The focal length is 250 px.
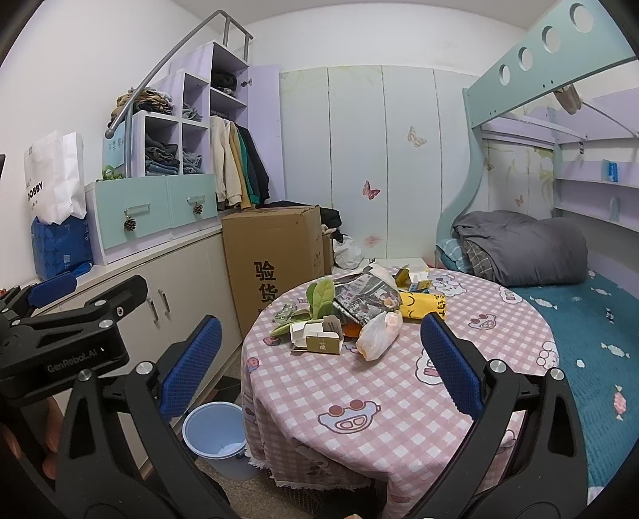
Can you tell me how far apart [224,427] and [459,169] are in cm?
199.9

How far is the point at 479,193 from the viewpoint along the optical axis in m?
1.505

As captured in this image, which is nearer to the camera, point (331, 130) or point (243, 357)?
point (243, 357)

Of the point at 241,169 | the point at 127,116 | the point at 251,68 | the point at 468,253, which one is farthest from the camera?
the point at 251,68

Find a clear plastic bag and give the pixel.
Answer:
(378, 337)

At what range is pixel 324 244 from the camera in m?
1.484

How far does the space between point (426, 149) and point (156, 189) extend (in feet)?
5.363

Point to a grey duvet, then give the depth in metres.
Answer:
[523, 248], 0.941 metres

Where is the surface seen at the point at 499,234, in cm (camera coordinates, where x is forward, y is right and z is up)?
(108.9, 97.0, 5.8)

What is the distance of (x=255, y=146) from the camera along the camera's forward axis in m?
1.640

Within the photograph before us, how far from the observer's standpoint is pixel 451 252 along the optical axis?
1.459 metres

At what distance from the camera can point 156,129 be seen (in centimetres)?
91.0

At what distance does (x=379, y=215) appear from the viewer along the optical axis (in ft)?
5.597

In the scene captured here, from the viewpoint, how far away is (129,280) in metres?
0.114

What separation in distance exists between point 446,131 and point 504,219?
733 mm

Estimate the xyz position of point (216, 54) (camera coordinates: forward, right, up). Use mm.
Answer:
(1155, -689, 1261)

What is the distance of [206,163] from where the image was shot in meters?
1.217

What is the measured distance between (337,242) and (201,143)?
1043mm

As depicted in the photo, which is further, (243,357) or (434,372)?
(243,357)

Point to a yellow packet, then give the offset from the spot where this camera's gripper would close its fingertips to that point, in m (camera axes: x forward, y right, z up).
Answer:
[421, 306], offset (0.260, 0.172, -0.067)

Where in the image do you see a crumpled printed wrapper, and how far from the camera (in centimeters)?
[364,298], 37.7 centimeters

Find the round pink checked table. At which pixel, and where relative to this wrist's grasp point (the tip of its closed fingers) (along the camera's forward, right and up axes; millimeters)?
(360, 391), offset (127, 46, -139)
